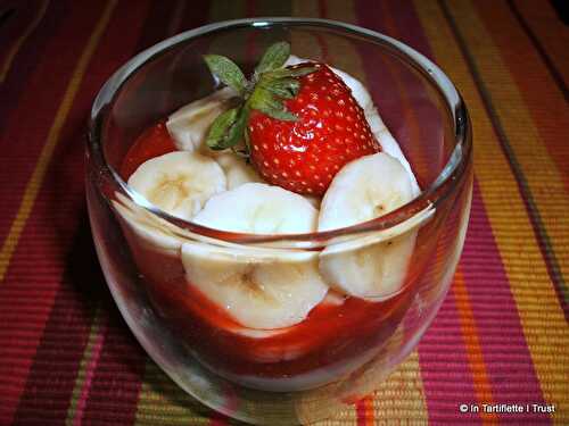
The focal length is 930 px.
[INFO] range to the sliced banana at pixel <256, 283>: 19.3 centimetres
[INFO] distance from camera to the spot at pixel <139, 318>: 21.5 centimetres
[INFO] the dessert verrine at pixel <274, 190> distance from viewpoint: 21.0 centimetres
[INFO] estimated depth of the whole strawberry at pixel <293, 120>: 21.0 centimetres
